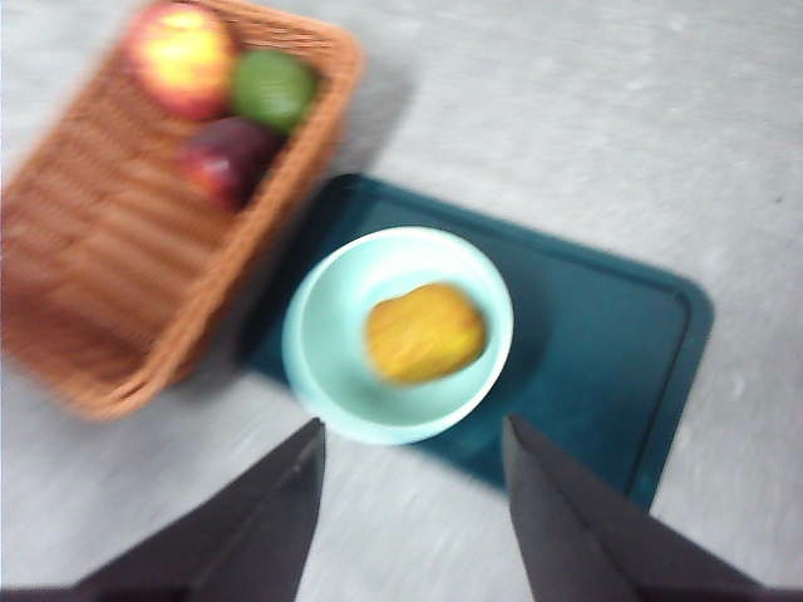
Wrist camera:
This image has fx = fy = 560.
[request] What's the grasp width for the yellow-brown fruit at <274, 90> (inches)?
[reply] ~2.3 inches
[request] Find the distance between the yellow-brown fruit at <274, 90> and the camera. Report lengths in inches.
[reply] ~14.6 inches
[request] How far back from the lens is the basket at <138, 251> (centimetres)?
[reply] ~41.1 centimetres
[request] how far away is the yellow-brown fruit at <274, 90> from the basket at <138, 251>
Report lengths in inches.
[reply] ~6.1 inches
